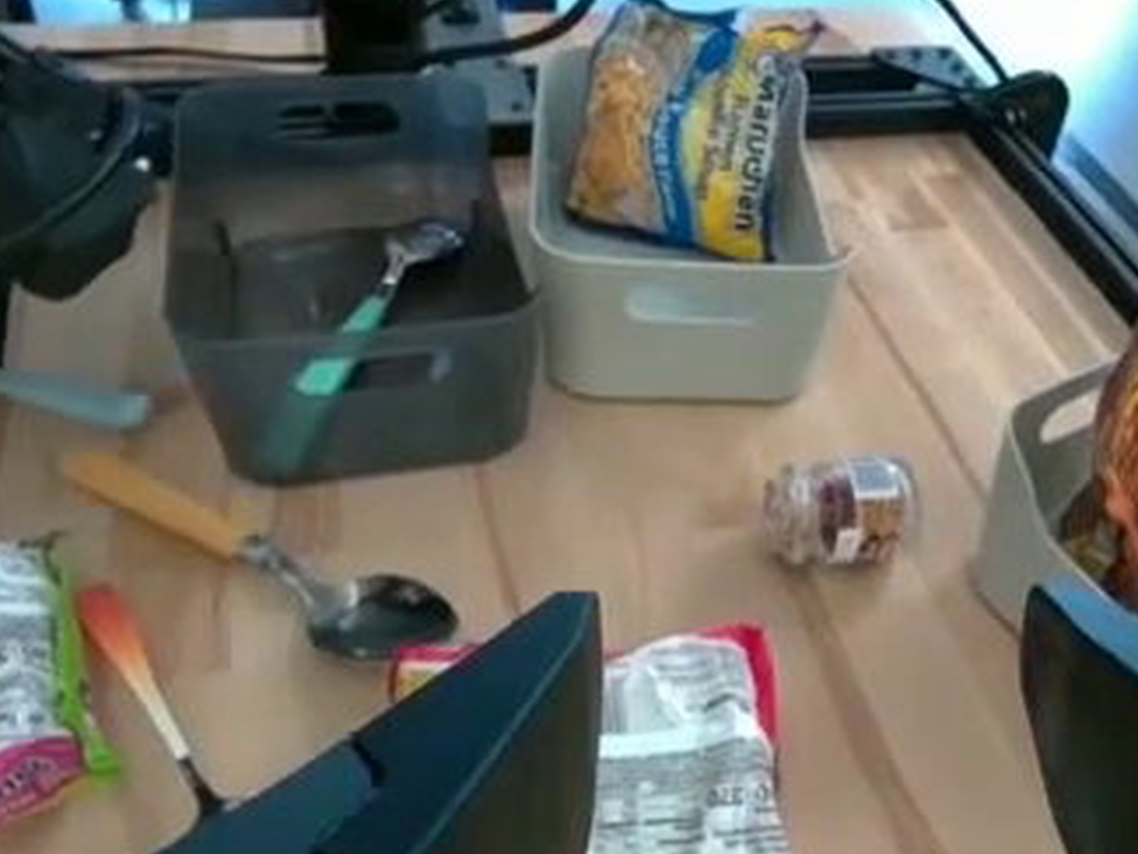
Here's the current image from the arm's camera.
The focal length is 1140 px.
Query: Measure the width of the small jar near (842, 512) from the image. Measure in cm. Answer in JSON.
Result: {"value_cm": 4.3}
Query: What's the end-to-end length of the small jar near (842, 512)? Measure in cm. Answer in JSON.
Result: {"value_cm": 6.2}
